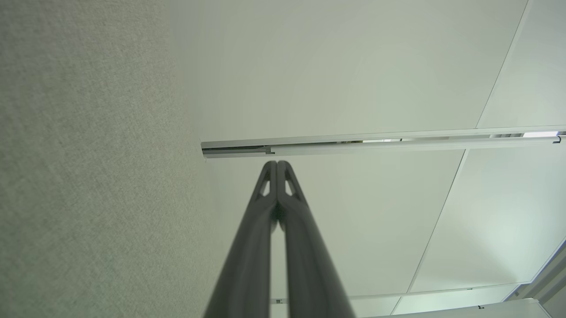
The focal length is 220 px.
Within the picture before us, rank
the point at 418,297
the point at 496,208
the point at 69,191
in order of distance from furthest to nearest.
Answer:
the point at 418,297
the point at 496,208
the point at 69,191

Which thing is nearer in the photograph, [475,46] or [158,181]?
[158,181]

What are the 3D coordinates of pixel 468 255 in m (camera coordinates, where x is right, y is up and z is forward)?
(1.039, -0.572, 1.140)

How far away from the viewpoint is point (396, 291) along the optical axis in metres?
1.287

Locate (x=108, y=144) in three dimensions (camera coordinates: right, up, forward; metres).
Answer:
(-0.147, 0.007, 0.182)

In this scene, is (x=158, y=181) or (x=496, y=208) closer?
(x=158, y=181)

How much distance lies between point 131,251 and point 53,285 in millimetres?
73

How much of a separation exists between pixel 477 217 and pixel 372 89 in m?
0.885

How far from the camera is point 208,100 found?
71.9 centimetres

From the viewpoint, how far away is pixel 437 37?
62.1 cm

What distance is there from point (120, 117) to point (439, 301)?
1.937m

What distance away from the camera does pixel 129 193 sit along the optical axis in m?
0.204

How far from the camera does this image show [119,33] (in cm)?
19.9

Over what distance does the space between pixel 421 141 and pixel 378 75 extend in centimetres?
32.1

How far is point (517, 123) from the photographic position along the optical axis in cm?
74.7

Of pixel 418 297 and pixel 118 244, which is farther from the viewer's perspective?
pixel 418 297

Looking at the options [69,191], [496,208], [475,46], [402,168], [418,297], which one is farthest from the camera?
[418,297]

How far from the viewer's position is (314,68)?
2.204 ft

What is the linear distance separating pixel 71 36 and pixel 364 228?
3.681 ft

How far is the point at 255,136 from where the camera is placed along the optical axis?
2.573 ft

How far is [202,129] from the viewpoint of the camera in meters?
0.767

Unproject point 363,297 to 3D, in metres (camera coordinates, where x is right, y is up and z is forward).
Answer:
(0.508, -0.899, 1.304)

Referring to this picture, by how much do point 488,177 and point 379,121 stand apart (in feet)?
1.975
